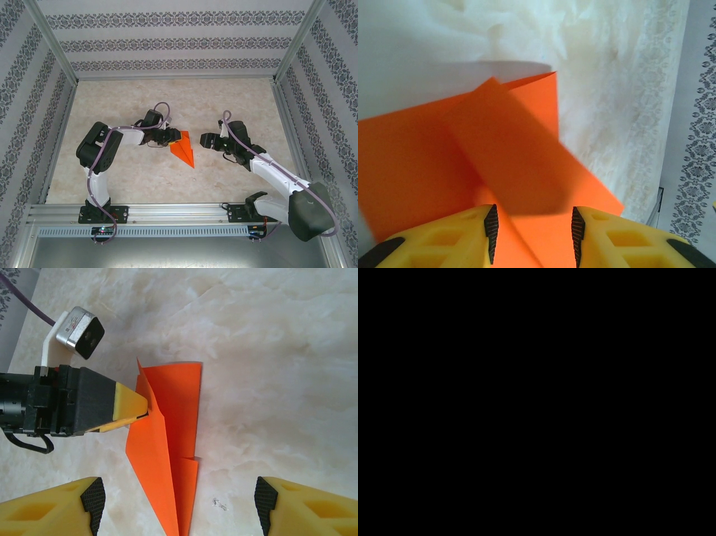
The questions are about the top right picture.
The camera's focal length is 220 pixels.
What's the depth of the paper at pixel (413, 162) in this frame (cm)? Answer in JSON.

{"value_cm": 7.2}

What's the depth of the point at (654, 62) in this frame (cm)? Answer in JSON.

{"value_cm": 30.1}

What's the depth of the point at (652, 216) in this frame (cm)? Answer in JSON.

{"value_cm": 57.0}

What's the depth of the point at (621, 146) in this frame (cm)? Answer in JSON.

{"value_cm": 24.7}

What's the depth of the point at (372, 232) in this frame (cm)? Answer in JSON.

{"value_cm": 6.6}

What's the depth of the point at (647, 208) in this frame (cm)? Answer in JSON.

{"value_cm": 46.4}

